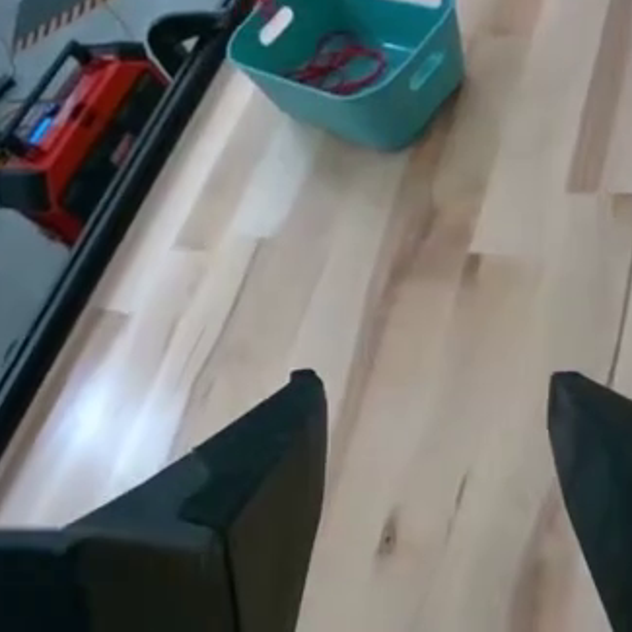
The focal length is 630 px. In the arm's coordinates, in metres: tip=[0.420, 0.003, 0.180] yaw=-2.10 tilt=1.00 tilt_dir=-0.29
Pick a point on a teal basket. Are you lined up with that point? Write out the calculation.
Teal basket: at (380, 117)
Spot straight below the gripper: (567, 582)
Error right in the image ≈ -0.064 m
Error up in the image ≈ 0.252 m
Image right, in the arm's axes = (cos(yaw), sin(yaw)) = (cos(-2.10), sin(-2.10)) = (-0.505, -0.863)
Image up, in the arm's axes = (-sin(yaw), cos(yaw)) = (0.863, -0.505)
Move = error right · image right + error up · image up = -0.064 · (-0.505, -0.863) + 0.252 · (0.863, -0.505) = (0.250, -0.072) m
Goal = tip + move = (0.420, 0.003) + (0.250, -0.072) = (0.670, -0.069) m
Distance to move = √(0.250² + (-0.072)²) = 0.260 m
Lined up (within 0.02 m)? 0.260 ≥ 0.02, so no
